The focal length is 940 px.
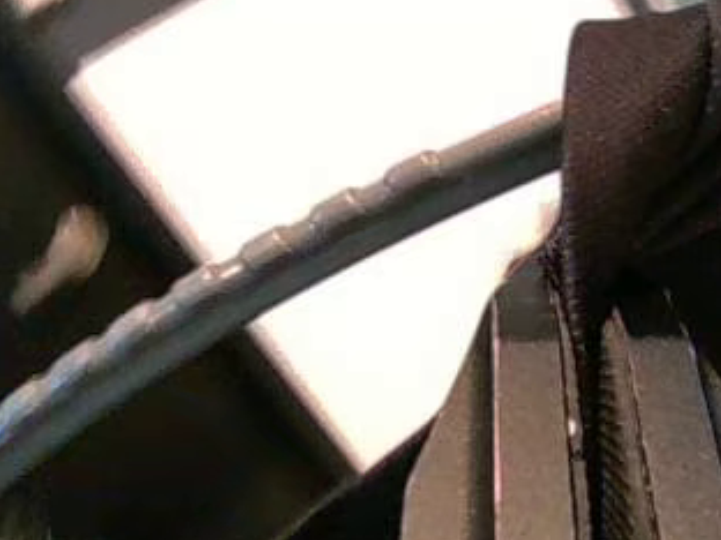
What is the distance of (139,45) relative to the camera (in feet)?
3.678

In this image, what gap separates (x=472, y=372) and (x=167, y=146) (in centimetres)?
109.9

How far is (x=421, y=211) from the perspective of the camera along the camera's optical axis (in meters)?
0.119

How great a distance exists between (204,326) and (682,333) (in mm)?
69

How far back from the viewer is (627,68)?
0.326ft

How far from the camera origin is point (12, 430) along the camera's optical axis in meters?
0.148

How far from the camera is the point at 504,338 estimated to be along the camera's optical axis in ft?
0.287

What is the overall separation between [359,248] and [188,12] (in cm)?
108.0

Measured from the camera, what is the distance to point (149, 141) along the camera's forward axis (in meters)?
1.137

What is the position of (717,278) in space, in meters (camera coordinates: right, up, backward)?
(0.040, -0.001, -0.101)

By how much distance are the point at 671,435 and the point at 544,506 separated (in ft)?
0.041

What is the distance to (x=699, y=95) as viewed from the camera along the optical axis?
9.6 cm

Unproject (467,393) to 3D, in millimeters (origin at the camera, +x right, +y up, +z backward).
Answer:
(10, -11, -84)

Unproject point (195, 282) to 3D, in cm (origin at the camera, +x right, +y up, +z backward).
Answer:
(-2.2, -0.1, -13.1)

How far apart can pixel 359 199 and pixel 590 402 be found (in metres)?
0.047

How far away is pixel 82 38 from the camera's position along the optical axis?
1090 mm

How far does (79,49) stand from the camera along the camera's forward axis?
42.92 inches
